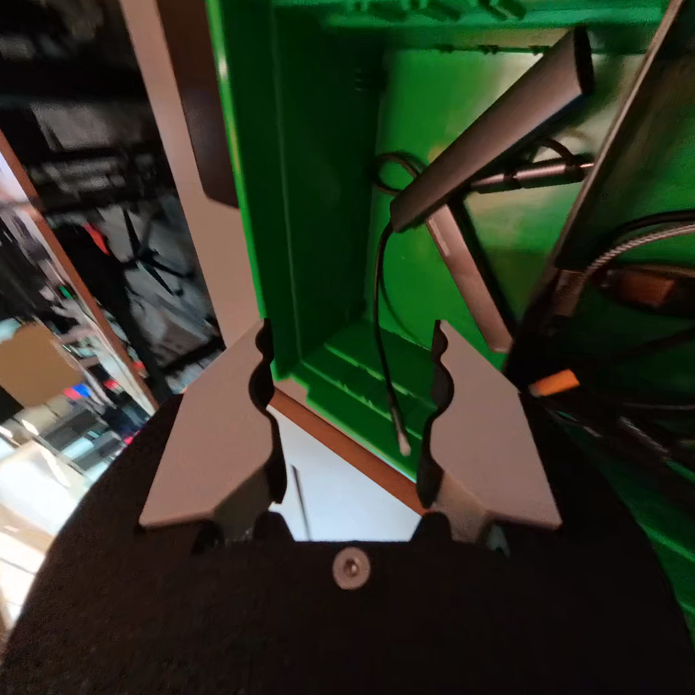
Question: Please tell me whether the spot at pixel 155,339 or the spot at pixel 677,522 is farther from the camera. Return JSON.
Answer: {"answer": "spot at pixel 155,339"}

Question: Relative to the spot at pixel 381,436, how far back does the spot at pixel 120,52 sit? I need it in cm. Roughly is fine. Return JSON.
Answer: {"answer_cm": 131}

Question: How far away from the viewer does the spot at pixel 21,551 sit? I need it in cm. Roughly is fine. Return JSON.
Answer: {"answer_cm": 454}

